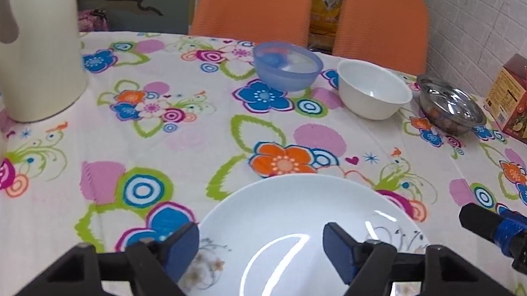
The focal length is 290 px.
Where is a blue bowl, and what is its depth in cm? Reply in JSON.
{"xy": [283, 72], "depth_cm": 35.2}
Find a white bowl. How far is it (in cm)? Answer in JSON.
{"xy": [370, 100], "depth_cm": 34.6}
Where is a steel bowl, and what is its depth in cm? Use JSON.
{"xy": [442, 95], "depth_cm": 44.5}
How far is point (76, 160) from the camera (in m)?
0.247
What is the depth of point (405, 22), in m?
0.877
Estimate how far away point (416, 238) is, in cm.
18.0
